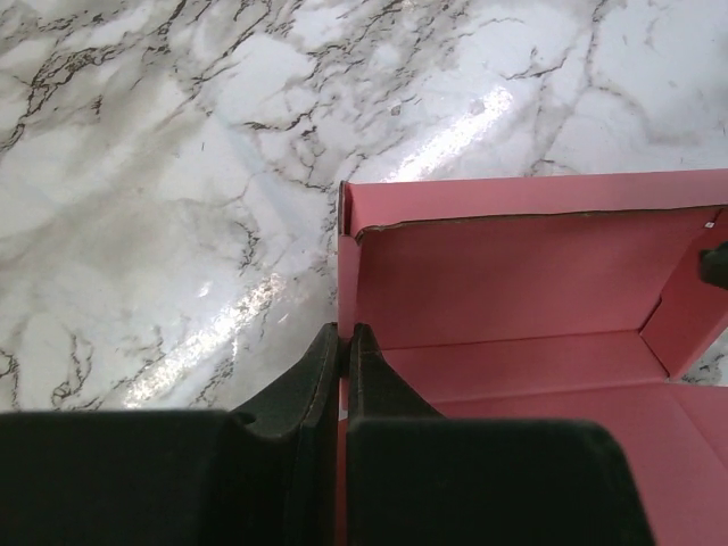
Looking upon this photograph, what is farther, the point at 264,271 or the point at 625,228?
the point at 264,271

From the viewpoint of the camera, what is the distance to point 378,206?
0.360ft

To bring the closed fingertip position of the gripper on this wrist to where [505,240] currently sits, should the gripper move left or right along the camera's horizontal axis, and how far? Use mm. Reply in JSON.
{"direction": "right", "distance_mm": 51}

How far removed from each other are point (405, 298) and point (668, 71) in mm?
160

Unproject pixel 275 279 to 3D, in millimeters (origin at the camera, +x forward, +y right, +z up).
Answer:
(178, -36, 0)

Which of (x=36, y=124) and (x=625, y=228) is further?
(x=36, y=124)

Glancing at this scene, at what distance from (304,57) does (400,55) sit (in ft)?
0.133

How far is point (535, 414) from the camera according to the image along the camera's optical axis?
6.42 inches

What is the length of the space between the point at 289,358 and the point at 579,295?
113mm

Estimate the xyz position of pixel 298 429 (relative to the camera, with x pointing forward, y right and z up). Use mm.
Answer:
(64, -10, -22)

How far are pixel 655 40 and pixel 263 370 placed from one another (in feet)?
0.726

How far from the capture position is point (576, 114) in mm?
191

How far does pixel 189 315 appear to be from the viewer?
0.175 m

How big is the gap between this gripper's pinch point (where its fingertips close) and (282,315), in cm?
3.9

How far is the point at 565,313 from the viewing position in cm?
17.1

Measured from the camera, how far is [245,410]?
78mm

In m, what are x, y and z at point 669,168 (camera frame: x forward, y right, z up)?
(0.192, 0.132, 0.048)

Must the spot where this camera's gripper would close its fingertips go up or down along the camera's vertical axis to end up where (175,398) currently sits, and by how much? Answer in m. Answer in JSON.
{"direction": "down", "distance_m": 0.028}

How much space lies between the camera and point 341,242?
104 mm

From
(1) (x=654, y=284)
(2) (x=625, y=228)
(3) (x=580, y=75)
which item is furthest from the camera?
(3) (x=580, y=75)

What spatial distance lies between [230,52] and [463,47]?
9.8 cm

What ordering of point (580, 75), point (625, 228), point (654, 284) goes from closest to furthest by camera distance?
point (625, 228), point (654, 284), point (580, 75)

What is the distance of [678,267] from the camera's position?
0.521ft

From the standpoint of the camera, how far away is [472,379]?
0.169 meters

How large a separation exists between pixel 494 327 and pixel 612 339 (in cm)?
5.2

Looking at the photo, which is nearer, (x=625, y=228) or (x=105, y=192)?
(x=625, y=228)

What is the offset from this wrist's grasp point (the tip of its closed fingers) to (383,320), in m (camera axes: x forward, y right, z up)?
(0.013, 0.012, 0.004)
